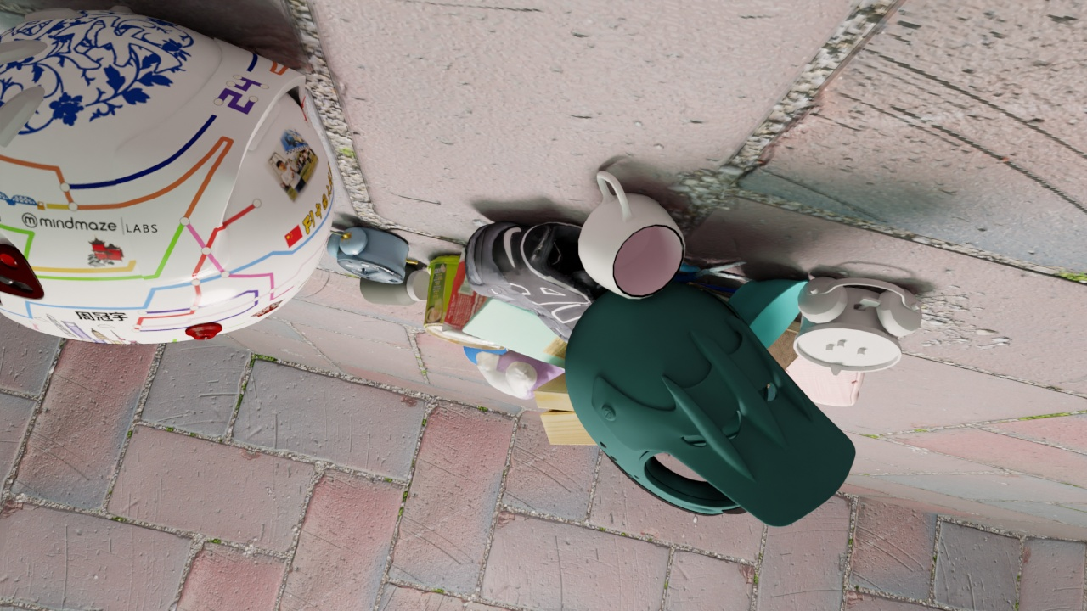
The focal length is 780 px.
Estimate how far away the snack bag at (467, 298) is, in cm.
97.7
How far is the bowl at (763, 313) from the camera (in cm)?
84.1
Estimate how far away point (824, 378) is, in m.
1.026
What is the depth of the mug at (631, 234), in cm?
69.4
